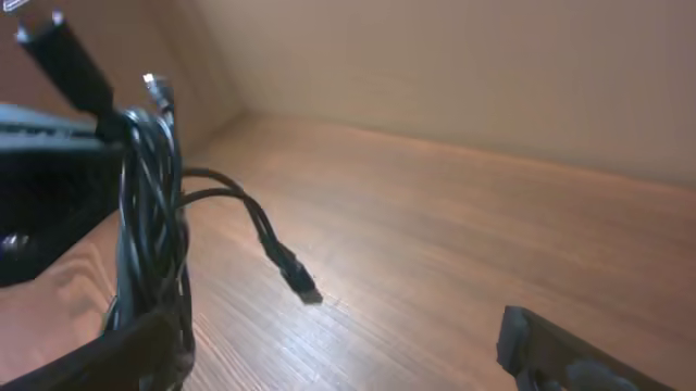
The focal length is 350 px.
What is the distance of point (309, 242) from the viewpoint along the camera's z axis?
0.59 meters

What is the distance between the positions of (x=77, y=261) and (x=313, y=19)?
70.4 centimetres

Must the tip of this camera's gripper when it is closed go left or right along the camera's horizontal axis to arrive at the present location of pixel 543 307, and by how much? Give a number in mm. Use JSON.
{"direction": "right", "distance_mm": 228}

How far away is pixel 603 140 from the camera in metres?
0.52

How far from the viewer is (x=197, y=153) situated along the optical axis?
97.3 centimetres

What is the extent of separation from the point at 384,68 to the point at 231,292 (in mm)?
489

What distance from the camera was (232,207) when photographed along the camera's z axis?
726 millimetres

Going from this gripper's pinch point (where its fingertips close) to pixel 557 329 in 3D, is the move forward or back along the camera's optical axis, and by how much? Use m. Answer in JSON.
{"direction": "back", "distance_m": 0.017}

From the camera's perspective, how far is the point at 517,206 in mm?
521

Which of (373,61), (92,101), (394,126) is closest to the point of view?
(92,101)

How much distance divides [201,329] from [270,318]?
108 millimetres

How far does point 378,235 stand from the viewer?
557 millimetres

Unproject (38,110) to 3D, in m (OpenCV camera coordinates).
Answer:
(-0.651, -0.180, 0.744)

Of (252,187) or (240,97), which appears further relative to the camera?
(240,97)

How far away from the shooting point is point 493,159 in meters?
0.61

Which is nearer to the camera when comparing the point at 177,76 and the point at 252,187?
the point at 252,187

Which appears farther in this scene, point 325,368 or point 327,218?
point 327,218

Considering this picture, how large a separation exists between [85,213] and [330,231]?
456 millimetres

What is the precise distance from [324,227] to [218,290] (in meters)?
0.20

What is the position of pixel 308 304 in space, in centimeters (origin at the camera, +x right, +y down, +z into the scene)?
(-5.1, 15.4, 49.3)

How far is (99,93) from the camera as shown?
0.345ft

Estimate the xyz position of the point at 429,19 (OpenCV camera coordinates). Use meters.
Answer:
(0.135, -0.281, 0.560)

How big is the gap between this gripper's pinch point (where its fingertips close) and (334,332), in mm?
383

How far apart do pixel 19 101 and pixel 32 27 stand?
87.5 cm

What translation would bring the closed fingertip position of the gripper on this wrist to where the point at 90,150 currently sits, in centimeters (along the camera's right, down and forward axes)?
(-10.0, -5.2, 4.3)

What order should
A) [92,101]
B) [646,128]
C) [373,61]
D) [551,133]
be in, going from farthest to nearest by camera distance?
[373,61], [551,133], [646,128], [92,101]

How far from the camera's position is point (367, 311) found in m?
0.46
